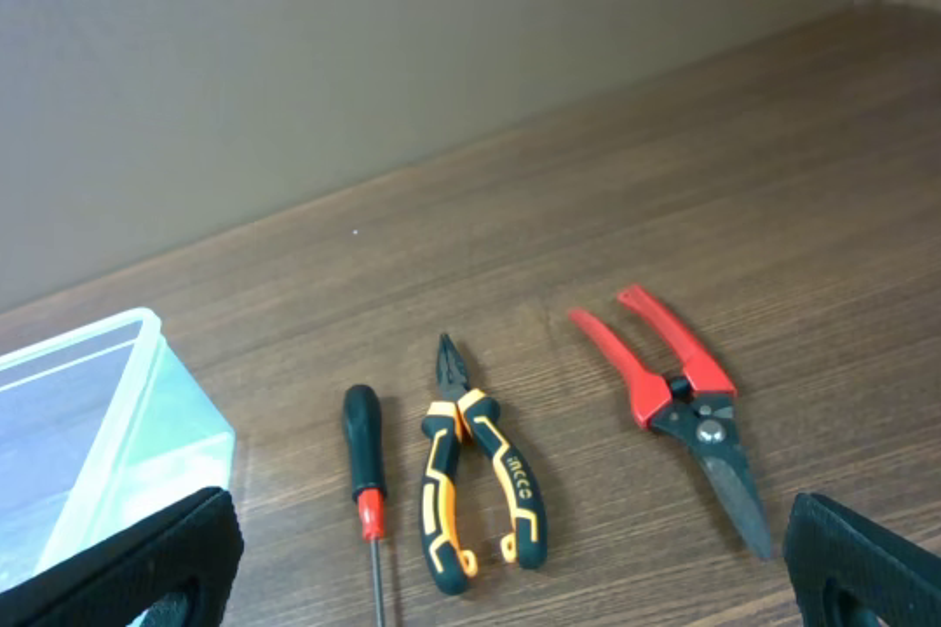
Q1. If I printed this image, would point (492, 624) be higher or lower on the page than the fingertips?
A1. Lower.

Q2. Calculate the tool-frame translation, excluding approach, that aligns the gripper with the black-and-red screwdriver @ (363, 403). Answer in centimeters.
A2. Left 8.8 cm, down 11.1 cm.

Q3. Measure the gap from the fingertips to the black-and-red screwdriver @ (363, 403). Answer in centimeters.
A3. 24.6 cm.

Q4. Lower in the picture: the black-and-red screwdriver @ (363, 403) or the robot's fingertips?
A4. The robot's fingertips.

